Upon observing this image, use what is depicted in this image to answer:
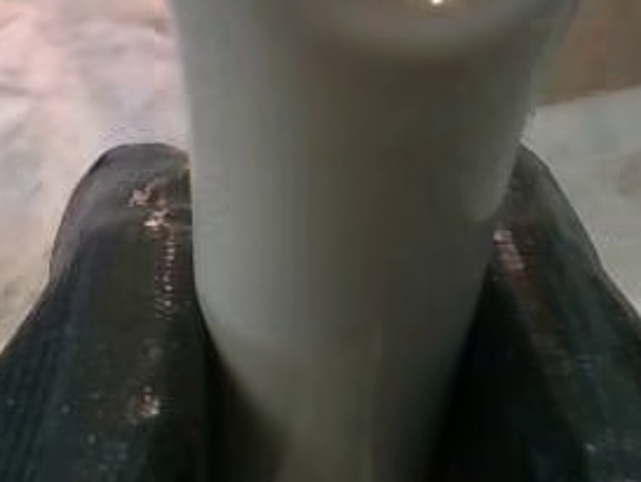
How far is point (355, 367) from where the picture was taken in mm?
66

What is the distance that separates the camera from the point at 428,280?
0.063 meters

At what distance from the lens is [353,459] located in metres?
0.074

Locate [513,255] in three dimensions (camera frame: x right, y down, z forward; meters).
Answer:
(0.015, 0.001, 0.076)

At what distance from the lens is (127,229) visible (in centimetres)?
7.2

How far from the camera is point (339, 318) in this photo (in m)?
0.063

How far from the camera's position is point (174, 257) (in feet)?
0.233

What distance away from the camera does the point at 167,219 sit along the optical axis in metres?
0.073

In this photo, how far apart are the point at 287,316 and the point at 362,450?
0.049 feet

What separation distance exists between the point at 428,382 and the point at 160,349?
1.9 centimetres

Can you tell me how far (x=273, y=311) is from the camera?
0.064 meters

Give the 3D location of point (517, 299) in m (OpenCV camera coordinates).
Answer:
(0.014, 0.004, 0.071)
